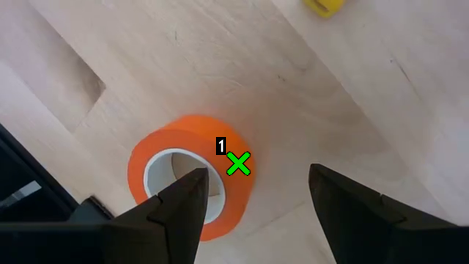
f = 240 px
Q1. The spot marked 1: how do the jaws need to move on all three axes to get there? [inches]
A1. 0.4 inches left, 0.2 inches up, 0.0 inches forward

